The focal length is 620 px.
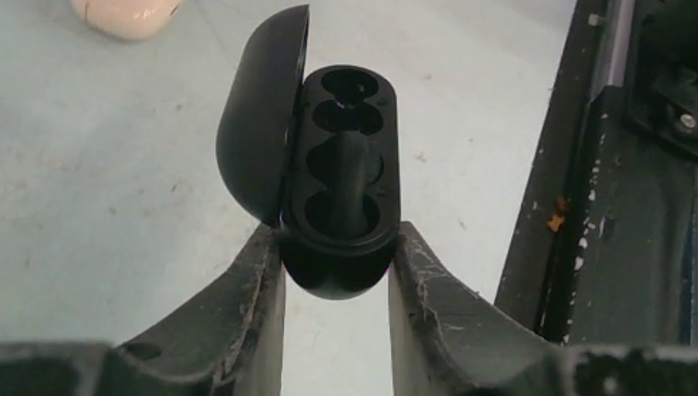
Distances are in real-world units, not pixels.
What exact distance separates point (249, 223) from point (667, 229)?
0.730 feet

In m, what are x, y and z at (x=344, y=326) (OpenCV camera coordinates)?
(-0.002, 0.051, 0.248)

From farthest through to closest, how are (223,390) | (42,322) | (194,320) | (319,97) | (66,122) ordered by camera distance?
(66,122), (42,322), (319,97), (194,320), (223,390)

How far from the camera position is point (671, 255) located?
317 mm

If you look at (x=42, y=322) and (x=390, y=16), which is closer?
(x=42, y=322)

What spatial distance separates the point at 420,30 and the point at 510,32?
0.067 meters

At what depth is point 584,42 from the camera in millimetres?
423

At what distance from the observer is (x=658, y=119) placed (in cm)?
36.5

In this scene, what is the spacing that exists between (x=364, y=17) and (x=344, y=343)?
195mm

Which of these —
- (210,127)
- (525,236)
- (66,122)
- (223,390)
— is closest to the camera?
(223,390)

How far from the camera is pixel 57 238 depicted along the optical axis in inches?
9.12

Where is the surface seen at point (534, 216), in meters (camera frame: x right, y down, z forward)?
(0.095, 0.009, 0.315)

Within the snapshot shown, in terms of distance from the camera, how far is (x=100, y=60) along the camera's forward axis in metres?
0.280

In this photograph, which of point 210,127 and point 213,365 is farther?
point 210,127

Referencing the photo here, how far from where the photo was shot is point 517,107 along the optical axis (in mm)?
351

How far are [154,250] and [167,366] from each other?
0.182 meters

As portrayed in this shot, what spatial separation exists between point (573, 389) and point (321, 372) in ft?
0.680

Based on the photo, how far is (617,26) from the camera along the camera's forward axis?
423 mm

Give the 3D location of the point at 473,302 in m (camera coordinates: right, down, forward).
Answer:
(0.019, 0.016, 0.096)

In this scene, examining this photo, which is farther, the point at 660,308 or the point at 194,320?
the point at 660,308

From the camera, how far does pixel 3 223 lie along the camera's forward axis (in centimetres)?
22.9

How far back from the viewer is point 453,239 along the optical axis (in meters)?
0.287
